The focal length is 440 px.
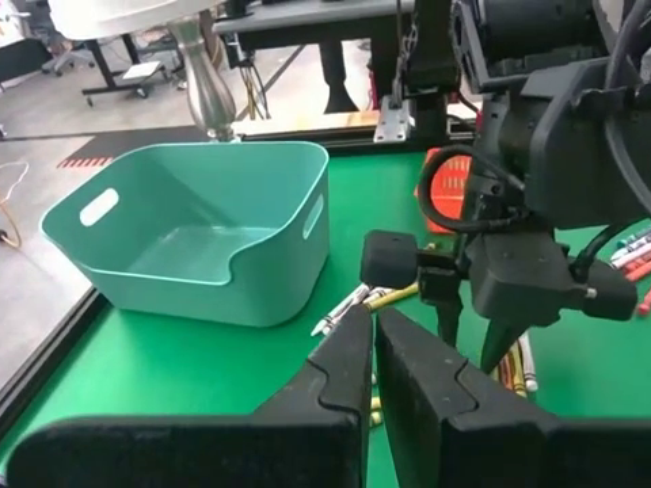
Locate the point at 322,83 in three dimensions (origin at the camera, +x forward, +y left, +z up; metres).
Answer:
(3.381, 0.026, 1.233)

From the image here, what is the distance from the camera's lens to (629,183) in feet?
0.60

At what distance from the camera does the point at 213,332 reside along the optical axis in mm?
445

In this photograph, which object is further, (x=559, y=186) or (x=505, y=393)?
(x=559, y=186)

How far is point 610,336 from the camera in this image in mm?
361

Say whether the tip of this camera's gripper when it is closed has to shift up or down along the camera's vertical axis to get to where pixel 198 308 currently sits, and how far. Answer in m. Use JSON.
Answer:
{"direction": "down", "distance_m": 0.043}

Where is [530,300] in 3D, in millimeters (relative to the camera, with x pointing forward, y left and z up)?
(240, -114, -31)

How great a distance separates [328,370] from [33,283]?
2425 mm

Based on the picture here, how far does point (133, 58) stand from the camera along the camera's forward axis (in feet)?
14.59

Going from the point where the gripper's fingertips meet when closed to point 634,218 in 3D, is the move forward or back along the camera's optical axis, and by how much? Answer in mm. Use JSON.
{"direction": "forward", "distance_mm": 97}

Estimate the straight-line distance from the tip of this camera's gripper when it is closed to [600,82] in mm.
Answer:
168

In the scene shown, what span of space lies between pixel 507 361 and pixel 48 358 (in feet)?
1.42

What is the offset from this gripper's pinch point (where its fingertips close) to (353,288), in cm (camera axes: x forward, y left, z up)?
(35.2, -1.7, -2.6)

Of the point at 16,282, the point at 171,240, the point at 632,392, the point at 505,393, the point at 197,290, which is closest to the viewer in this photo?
the point at 505,393

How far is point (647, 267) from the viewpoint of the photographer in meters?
0.41

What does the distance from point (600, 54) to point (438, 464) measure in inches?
10.71

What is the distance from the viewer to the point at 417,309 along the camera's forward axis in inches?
16.63

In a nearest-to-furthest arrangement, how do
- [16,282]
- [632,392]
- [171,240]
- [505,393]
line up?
1. [505,393]
2. [632,392]
3. [171,240]
4. [16,282]

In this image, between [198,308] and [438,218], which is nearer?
[438,218]

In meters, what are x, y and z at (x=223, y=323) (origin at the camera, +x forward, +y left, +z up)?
(0.453, 0.105, -0.082)

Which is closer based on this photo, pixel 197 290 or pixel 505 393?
pixel 505 393

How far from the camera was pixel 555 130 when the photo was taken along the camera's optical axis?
196 mm

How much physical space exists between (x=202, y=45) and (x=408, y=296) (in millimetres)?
386

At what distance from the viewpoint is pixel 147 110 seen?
3658 millimetres

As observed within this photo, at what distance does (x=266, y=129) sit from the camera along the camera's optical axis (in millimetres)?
820

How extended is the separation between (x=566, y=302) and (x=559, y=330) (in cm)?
15.8

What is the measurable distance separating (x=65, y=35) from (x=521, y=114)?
0.46 meters
